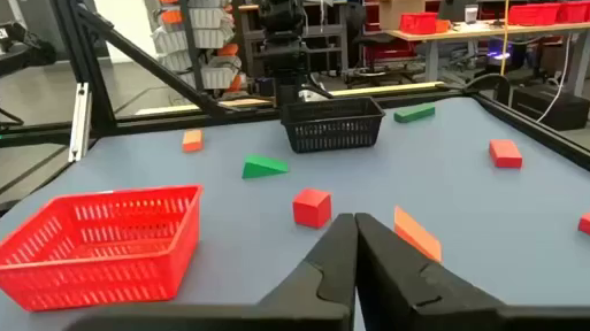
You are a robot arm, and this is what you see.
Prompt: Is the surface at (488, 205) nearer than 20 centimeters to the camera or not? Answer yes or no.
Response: No

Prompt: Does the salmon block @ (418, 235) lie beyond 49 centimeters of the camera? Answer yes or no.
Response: No

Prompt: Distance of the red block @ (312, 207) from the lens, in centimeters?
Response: It's roughly 36.9 centimeters from the lens.

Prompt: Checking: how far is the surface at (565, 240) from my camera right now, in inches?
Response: It's about 12.5 inches away.

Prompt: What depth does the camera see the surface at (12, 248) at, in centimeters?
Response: Looks like 31.3 centimeters.

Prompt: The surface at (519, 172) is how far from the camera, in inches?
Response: Depth: 17.2 inches.

